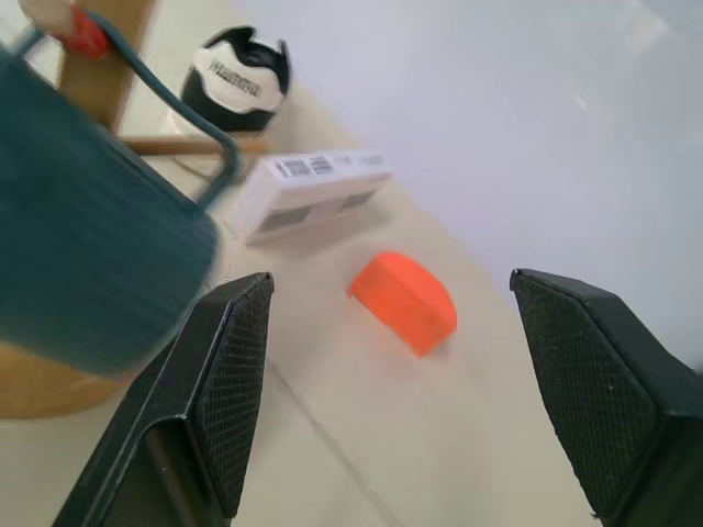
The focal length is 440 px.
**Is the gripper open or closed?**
It is open.

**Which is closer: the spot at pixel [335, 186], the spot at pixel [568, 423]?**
spot at pixel [568, 423]

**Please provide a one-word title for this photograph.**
Gripper

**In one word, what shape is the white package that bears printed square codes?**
Rectangular

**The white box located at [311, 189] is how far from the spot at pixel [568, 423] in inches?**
12.3

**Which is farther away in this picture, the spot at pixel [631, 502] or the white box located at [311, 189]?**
white box located at [311, 189]

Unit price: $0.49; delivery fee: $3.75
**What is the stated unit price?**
$0.49 per unit

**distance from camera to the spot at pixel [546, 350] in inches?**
3.3

